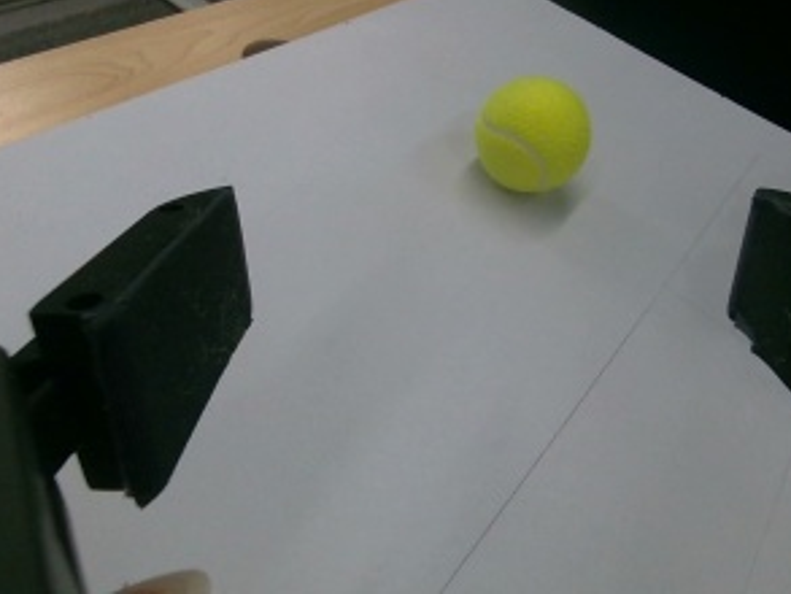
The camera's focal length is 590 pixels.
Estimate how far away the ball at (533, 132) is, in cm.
31.8
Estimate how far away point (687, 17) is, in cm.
87.0
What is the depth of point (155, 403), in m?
0.073
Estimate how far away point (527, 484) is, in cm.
23.8
